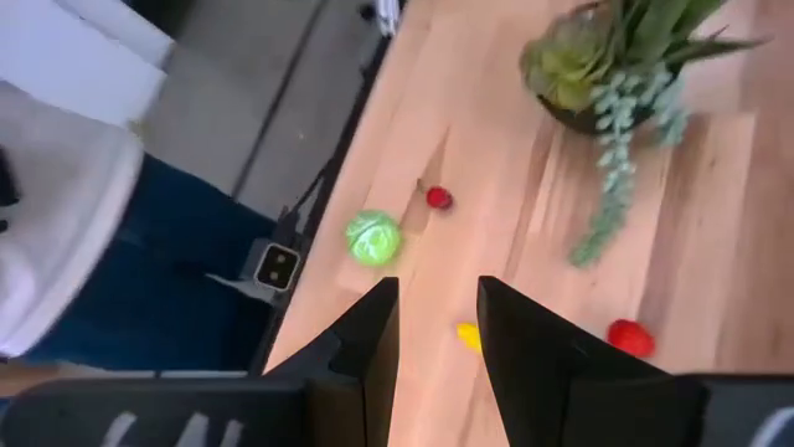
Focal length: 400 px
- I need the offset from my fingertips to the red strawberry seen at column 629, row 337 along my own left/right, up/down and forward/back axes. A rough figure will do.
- The move is 13 cm right, 10 cm down and 11 cm forward.
